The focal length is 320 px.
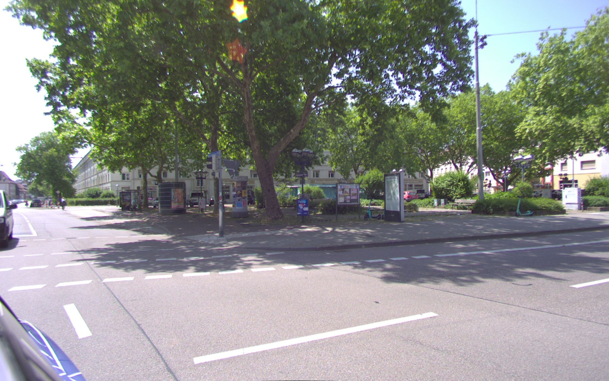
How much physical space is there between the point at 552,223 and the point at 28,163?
300 feet

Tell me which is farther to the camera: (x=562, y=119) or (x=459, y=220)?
(x=562, y=119)

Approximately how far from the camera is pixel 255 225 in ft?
54.8

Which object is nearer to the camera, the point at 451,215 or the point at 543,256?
the point at 543,256

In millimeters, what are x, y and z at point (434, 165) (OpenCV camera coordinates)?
(24502, -4285, 57601)

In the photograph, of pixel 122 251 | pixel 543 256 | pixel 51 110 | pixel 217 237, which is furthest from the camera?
pixel 51 110

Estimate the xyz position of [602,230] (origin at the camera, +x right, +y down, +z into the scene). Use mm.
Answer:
(12436, 1653, 12985)

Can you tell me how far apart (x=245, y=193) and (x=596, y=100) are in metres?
43.9

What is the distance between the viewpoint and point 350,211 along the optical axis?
21.4 m

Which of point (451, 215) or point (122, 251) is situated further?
point (451, 215)

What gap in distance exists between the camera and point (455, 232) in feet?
39.4

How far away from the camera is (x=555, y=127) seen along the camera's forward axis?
1524 inches

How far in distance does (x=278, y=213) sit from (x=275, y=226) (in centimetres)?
219

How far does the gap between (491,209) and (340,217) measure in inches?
376

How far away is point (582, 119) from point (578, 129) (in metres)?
1.12

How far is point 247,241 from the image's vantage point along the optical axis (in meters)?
11.3

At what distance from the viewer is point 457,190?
26.1m

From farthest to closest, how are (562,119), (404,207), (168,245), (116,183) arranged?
(116,183) → (562,119) → (404,207) → (168,245)

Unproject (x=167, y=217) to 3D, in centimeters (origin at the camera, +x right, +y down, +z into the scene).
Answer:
(-1101, 223, 2637)

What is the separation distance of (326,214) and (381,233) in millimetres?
9011

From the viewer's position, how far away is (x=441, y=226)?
14.0m

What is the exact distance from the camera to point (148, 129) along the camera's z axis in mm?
29689

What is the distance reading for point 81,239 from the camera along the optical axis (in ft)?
41.7
